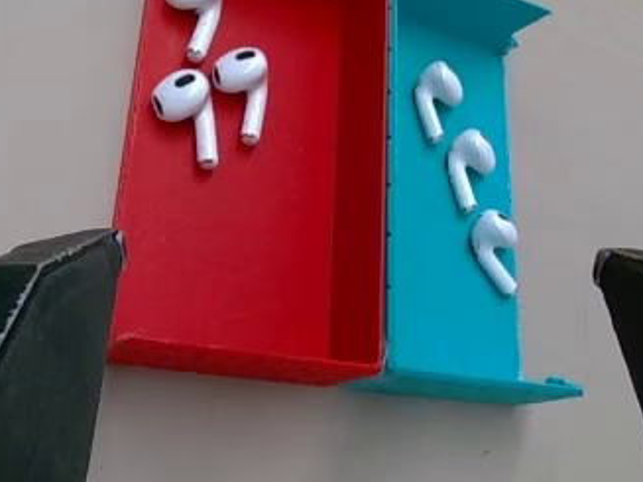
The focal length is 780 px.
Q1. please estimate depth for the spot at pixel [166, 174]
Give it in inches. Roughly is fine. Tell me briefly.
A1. The camera is separated from the spot at pixel [166, 174] by 9 in.

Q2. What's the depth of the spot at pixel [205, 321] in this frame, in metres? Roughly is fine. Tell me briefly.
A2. The spot at pixel [205, 321] is at a depth of 0.23 m.

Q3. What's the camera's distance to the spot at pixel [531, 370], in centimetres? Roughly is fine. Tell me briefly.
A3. From where the picture was taken, the spot at pixel [531, 370] is about 27 cm away.

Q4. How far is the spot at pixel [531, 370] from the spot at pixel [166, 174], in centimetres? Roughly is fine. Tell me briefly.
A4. The spot at pixel [531, 370] and the spot at pixel [166, 174] are 14 cm apart.

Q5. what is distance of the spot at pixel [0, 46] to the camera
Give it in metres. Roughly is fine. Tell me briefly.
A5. In camera coordinates, the spot at pixel [0, 46] has a depth of 0.23 m.

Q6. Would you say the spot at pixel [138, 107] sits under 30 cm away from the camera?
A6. yes

